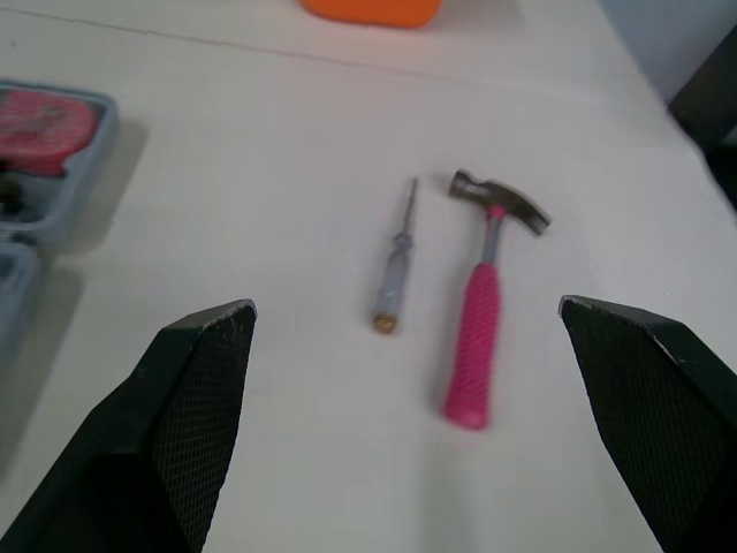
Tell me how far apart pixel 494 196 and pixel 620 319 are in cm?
25.3

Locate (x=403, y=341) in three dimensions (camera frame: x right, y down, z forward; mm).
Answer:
(19, 37, 255)

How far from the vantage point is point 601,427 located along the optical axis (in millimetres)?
86

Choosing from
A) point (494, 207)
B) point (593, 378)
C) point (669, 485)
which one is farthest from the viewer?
point (494, 207)

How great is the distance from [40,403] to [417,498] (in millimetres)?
175

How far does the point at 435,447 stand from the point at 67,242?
0.739 ft

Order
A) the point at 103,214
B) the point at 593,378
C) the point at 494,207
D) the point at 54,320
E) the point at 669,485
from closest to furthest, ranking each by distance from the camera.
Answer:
the point at 669,485, the point at 593,378, the point at 54,320, the point at 103,214, the point at 494,207

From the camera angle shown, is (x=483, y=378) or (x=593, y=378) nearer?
(x=593, y=378)

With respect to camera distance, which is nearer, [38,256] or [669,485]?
[669,485]

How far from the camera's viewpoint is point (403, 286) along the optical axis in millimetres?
272

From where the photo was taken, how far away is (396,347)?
0.252 m

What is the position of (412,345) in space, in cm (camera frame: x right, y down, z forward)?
(2.4, 3.9, 25.5)

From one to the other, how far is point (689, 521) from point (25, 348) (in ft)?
0.830

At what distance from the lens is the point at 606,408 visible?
0.272 feet

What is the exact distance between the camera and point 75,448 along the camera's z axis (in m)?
0.056

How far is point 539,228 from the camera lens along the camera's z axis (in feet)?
1.041

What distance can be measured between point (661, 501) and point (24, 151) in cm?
32.9

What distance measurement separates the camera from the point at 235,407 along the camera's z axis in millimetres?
86

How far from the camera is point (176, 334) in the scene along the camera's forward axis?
71 millimetres

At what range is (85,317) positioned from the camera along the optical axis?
0.224 m

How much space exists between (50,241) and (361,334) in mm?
174

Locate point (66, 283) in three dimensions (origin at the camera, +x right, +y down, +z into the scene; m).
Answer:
(-0.157, 0.004, 0.231)

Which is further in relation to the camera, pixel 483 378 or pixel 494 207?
pixel 494 207
